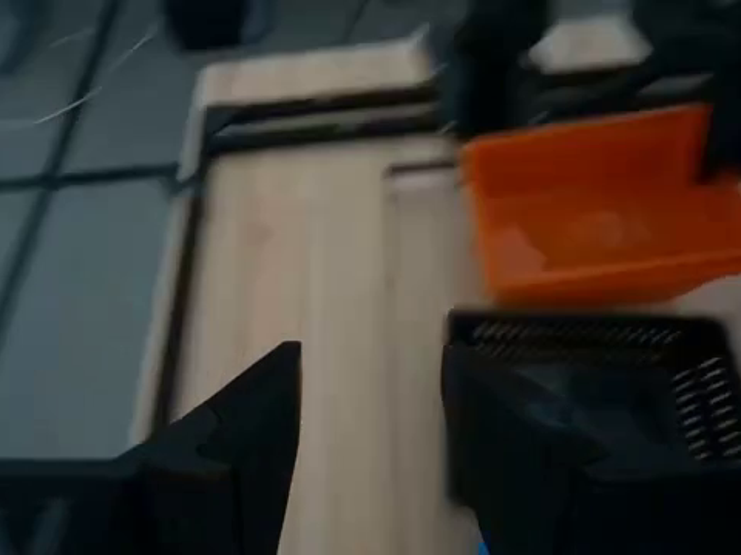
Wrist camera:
[request] remaining fingertip advance to the black basket @ (661, 341)? Reply in plain English.
[reply] 170 mm or so.
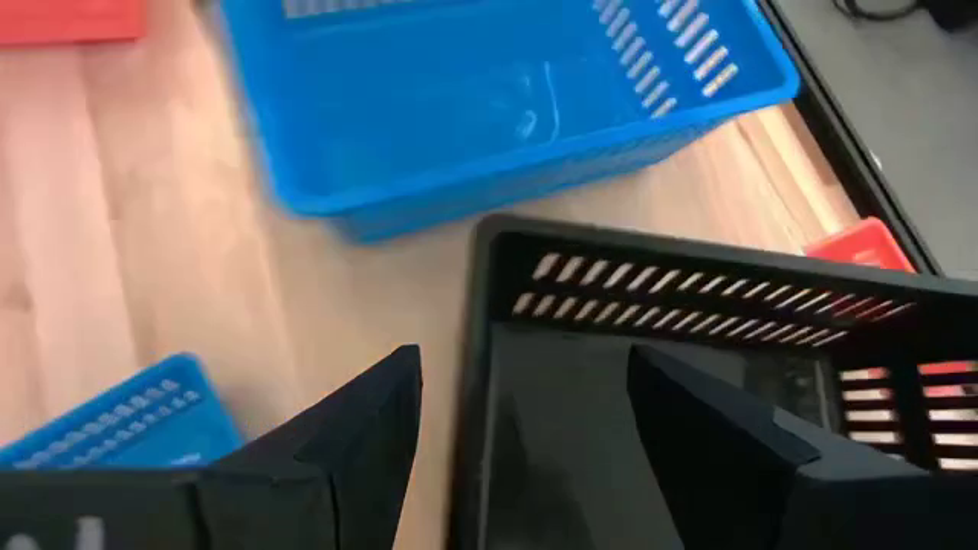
[request] remaining fingertip advance to the orange perforated plastic basket @ (100, 23)? Reply in plain English.
[reply] 254 mm or so.
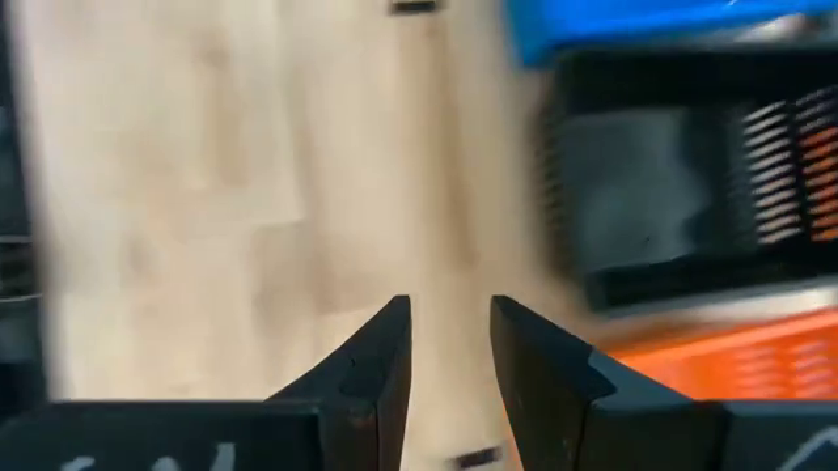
[request] remaining fingertip advance to the blue basket @ (554, 24)? Reply in plain English.
[reply] 96 mm or so.
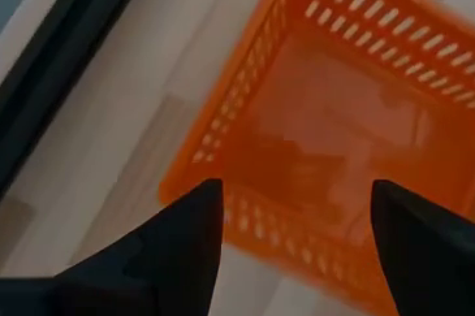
[request] remaining fingertip advance to the orange basket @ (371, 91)? Reply in plain English.
[reply] 103 mm or so.
